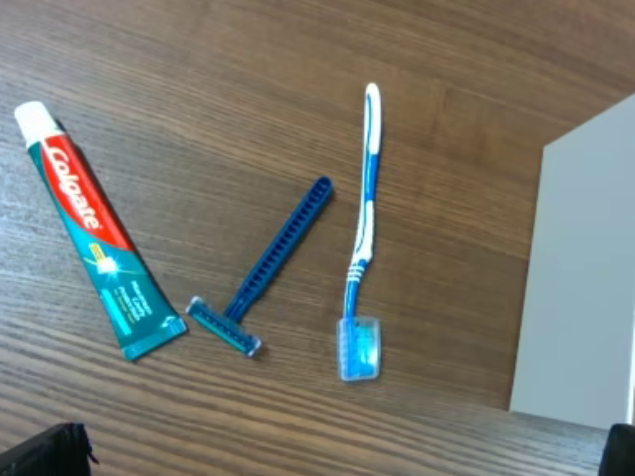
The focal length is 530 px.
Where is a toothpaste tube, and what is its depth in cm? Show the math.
Location: (94, 230)
Edge pixels: (36, 103), (157, 345)
Apparent size = sqrt((157 - 36)^2 + (345 - 103)^2) = 271 px
Actual size ≈ 14.4 cm
Distance = focal length * actual size / apparent size = 530 * 14.4 / 271 = 28.2 cm
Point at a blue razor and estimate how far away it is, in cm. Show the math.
Location: (269, 265)
Edge pixels: (218, 334), (328, 179)
Apparent size = sqrt((328 - 218)^2 + (334 - 179)^2) = 190 px
Actual size ≈ 11.1 cm
Distance = focal length * actual size / apparent size = 530 * 11.1 / 190 = 31.0 cm
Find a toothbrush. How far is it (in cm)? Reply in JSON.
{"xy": [363, 212], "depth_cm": 32.7}
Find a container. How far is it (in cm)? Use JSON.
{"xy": [578, 278], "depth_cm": 30.2}
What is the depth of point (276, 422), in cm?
30.0
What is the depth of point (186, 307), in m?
0.298
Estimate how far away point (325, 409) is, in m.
0.308
